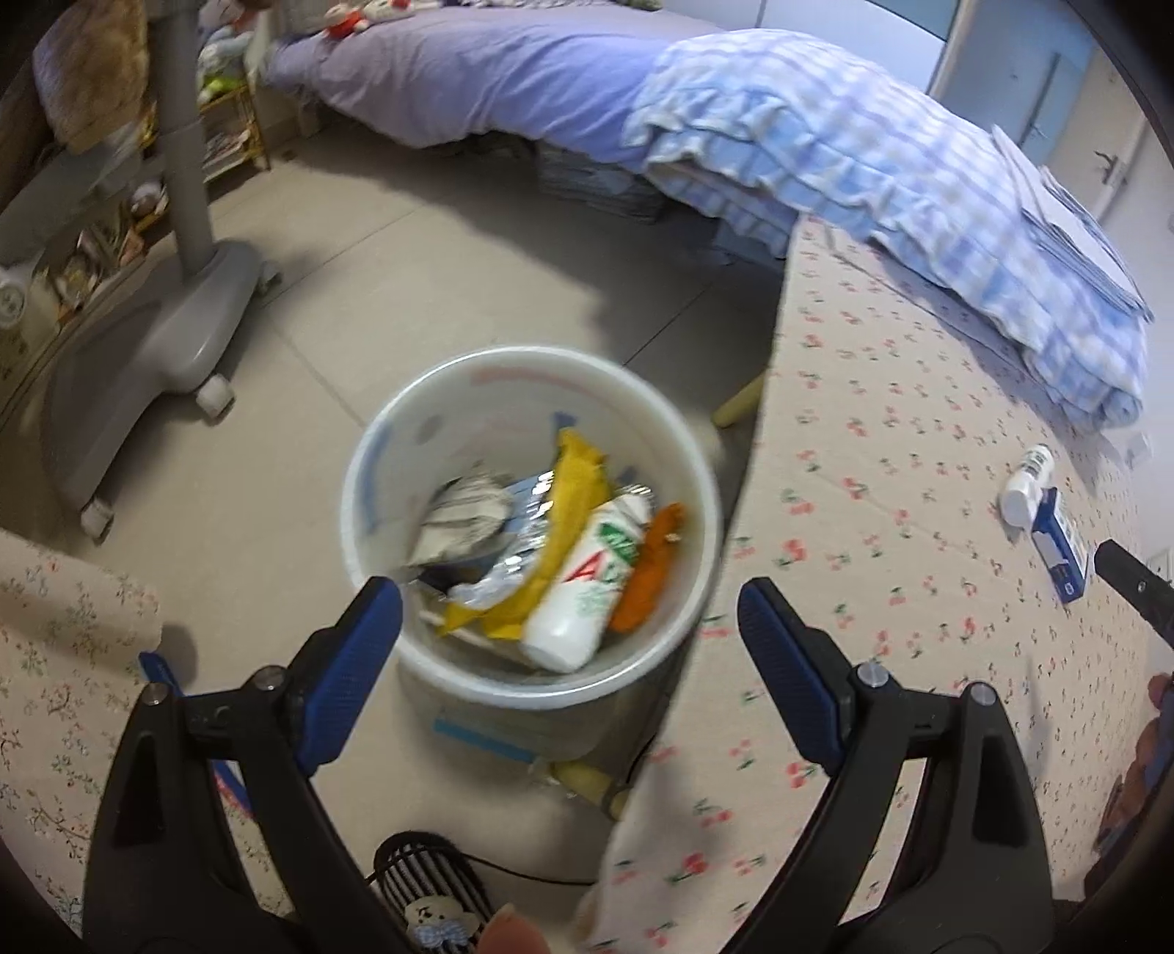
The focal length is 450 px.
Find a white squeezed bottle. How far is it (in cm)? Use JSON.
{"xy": [564, 630], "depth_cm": 21.0}
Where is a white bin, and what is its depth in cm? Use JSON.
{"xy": [495, 409], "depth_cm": 28.5}
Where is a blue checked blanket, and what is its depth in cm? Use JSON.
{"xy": [756, 127], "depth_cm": 32.4}
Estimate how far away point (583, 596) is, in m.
0.220
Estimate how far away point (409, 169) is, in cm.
91.1
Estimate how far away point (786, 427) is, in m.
0.235
